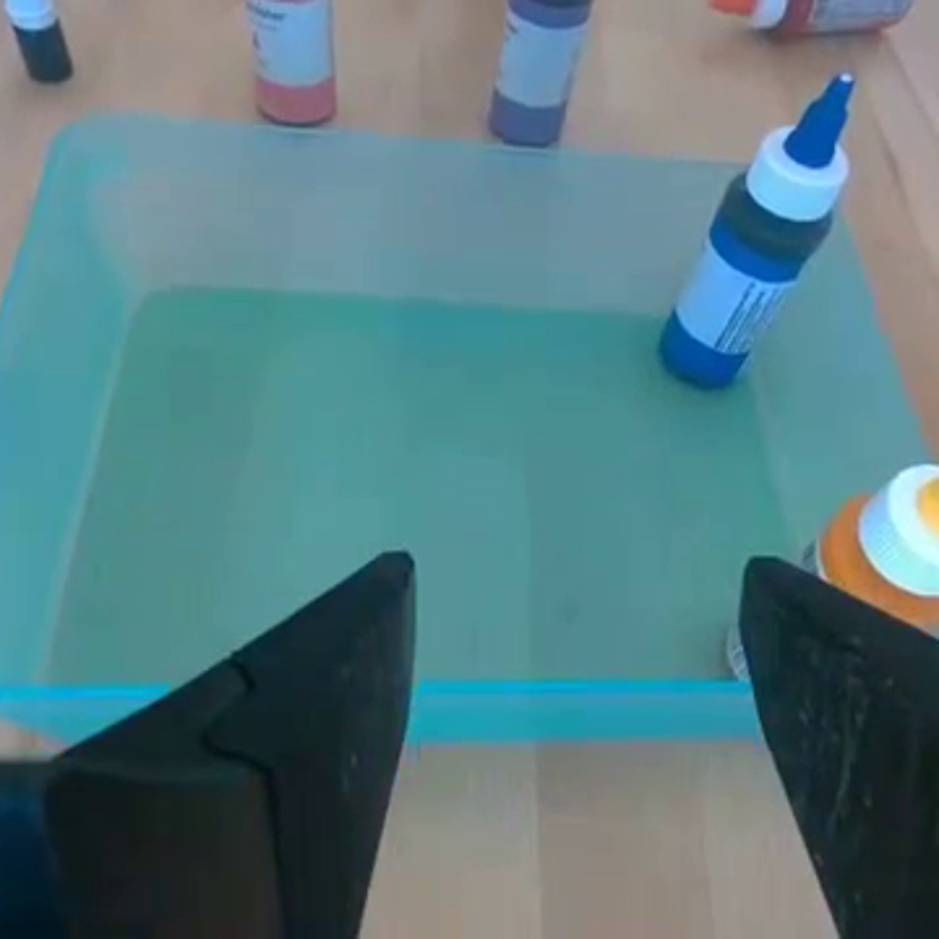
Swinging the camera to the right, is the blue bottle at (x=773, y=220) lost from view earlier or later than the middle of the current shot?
Later.

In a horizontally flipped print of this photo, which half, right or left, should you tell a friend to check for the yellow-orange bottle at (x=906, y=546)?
Left.

